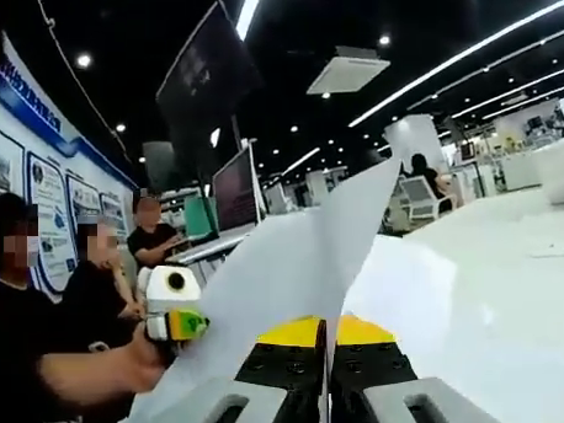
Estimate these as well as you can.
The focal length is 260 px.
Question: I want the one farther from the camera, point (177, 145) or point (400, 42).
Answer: point (400, 42)

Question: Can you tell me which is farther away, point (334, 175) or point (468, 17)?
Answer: point (334, 175)

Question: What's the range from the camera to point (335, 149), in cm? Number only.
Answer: 509

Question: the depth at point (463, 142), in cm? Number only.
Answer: 278

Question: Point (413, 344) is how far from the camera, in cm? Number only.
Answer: 22

